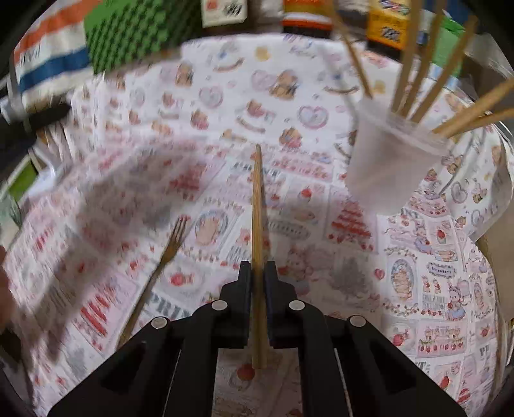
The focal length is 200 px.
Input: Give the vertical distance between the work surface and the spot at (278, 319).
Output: It's 5.5 cm up.
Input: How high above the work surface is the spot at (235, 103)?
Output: It's 5.6 cm up.
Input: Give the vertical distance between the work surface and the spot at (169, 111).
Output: Its height is 4.5 cm.
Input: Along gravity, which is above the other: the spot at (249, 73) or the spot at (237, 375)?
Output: The spot at (249, 73) is higher.
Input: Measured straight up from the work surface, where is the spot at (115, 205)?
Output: It's 0.0 cm up.
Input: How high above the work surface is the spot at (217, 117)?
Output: It's 3.4 cm up.
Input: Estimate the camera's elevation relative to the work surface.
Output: The camera is at 13.5 cm.
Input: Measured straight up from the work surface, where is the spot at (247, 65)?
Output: It's 10.8 cm up.
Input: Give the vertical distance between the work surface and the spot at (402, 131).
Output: Its height is 9.3 cm.
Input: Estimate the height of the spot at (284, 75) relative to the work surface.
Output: Its height is 9.8 cm.
